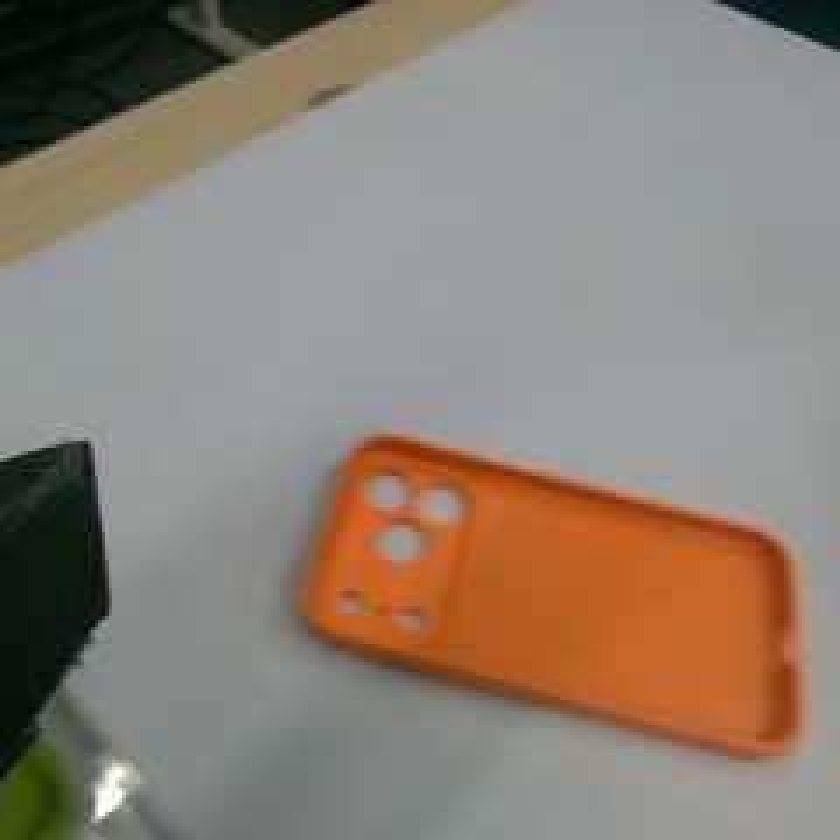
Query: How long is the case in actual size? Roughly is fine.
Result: around 15 centimeters
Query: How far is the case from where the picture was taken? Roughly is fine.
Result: Around 24 centimeters.
